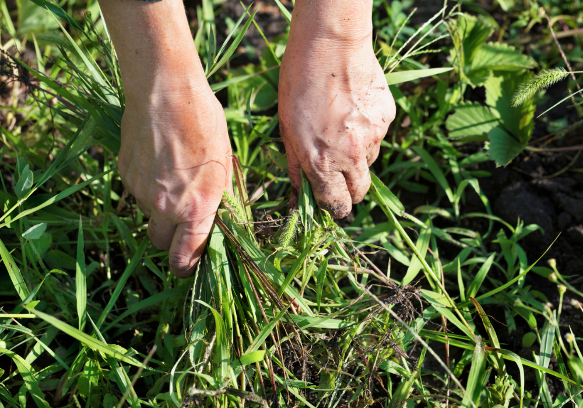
The longest visible dimension of the grass blade located at (83, 337) is 0.088 metres.
For the clump of dirt located at (404, 301), the width is 0.026 metres.
From where the picture was taken, the grass blade located at (83, 337) is about 0.327 metres away.
